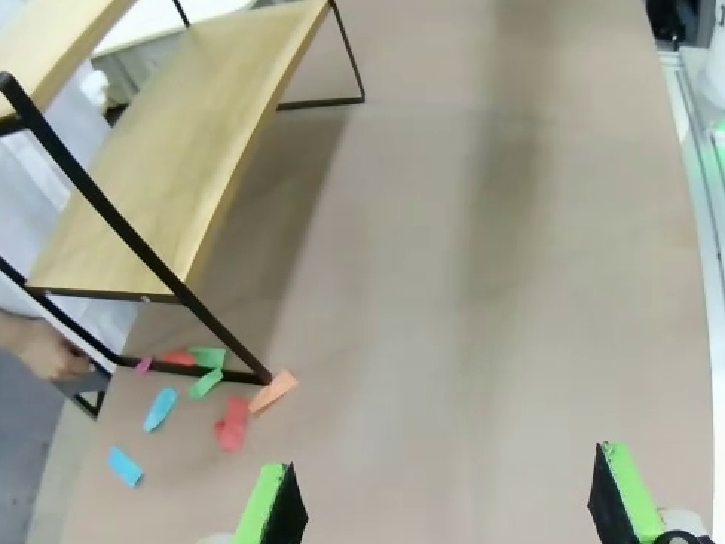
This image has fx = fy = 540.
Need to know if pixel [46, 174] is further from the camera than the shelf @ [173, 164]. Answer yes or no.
Yes

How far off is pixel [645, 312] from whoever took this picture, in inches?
17.1 in

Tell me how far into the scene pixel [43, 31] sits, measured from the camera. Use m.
0.295 m

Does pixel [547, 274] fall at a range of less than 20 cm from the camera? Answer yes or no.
No

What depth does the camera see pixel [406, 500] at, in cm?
40.2 cm

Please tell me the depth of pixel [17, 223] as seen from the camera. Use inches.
23.9 in

